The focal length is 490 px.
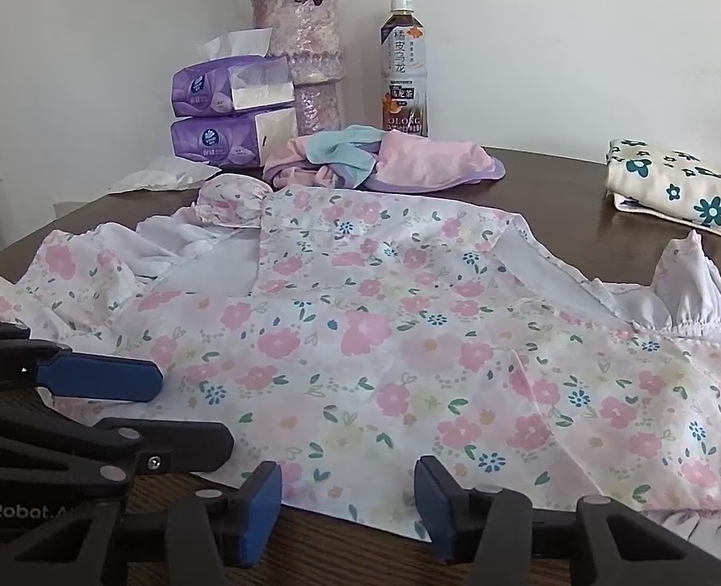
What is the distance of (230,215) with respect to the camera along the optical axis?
39.2 centimetres

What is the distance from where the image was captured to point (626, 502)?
146 mm

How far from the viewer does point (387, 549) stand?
0.142 metres

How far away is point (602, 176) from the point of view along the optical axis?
539mm

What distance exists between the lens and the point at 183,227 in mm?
372

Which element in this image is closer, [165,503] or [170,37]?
[165,503]

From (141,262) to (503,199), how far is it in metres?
0.324

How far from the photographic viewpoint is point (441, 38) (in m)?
0.641

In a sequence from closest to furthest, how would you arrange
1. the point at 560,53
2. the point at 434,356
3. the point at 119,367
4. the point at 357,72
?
the point at 119,367 → the point at 434,356 → the point at 560,53 → the point at 357,72

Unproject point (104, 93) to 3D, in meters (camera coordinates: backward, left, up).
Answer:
(-0.958, 0.576, 0.473)

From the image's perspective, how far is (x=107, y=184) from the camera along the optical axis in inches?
42.77

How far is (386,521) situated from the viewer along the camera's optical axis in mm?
151

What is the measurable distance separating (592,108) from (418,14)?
277 mm

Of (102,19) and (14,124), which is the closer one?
(102,19)

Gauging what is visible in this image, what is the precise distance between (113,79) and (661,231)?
3.487 ft

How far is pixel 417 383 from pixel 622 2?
0.621 meters

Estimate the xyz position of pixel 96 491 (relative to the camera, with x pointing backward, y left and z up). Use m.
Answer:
(-0.100, 0.064, -0.046)

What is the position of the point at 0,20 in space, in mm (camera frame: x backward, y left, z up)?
(-990, 1027, 840)

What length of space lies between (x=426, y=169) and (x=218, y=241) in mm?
248

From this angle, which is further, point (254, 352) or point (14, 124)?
point (14, 124)

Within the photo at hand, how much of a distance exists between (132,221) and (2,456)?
16.13 inches

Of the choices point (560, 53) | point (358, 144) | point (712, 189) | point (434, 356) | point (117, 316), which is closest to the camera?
point (434, 356)

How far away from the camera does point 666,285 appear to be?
26.0cm
